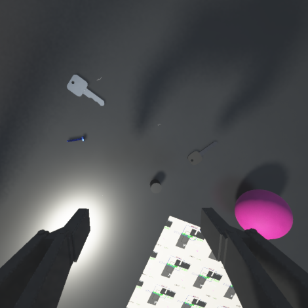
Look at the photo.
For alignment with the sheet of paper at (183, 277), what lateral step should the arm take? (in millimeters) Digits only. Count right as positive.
+72

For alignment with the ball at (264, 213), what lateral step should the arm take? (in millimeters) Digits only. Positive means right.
+152

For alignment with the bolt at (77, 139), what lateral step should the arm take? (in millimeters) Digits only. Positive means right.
-96

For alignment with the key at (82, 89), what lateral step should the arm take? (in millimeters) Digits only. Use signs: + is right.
-84

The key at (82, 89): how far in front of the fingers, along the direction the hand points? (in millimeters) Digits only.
109

